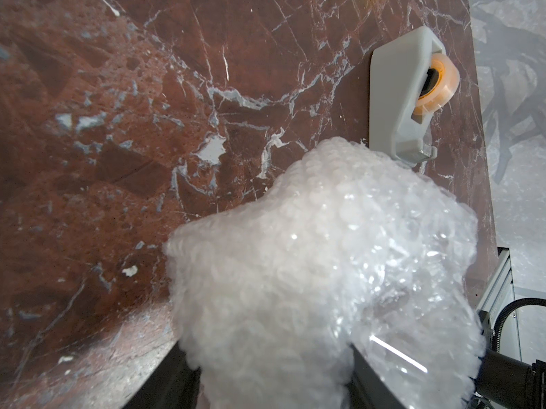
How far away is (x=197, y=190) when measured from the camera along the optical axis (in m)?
0.136

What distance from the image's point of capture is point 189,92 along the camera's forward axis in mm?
134

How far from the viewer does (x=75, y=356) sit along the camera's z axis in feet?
0.333

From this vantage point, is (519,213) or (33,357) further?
(519,213)

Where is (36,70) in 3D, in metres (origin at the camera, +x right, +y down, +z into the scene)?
(-0.104, -0.055, 0.095)

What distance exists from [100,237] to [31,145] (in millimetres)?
46

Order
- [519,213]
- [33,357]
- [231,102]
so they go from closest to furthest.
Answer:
[33,357], [231,102], [519,213]

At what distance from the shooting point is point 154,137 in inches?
4.83

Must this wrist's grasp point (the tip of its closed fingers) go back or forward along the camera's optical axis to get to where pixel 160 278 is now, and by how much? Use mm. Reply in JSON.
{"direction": "forward", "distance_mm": 28}

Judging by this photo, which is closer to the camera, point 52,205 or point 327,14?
point 52,205

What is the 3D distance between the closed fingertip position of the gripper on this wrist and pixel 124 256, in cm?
7.8

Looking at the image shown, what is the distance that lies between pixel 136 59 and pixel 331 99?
0.511ft

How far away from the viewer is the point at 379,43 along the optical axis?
25.8 cm

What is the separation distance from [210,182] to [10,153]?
8.7 centimetres

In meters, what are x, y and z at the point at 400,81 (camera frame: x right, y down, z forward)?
(0.119, -0.108, 0.221)

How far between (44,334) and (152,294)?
0.143 feet

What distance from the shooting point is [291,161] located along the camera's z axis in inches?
7.07

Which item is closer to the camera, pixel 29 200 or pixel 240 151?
pixel 29 200

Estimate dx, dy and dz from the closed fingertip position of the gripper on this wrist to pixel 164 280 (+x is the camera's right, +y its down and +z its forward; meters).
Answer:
(-0.056, -0.010, 0.029)

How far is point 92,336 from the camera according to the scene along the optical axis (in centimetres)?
10.5

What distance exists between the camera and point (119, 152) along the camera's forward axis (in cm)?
11.3

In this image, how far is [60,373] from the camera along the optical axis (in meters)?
0.098

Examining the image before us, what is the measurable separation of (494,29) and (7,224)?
29.17 inches

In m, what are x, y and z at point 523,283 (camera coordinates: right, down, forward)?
(0.575, 0.170, 0.553)

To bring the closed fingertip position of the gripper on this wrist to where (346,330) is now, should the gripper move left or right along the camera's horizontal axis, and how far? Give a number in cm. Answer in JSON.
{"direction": "right", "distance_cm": 2.6}

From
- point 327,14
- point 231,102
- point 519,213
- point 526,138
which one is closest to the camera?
point 231,102

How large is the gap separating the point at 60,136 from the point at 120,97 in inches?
1.27
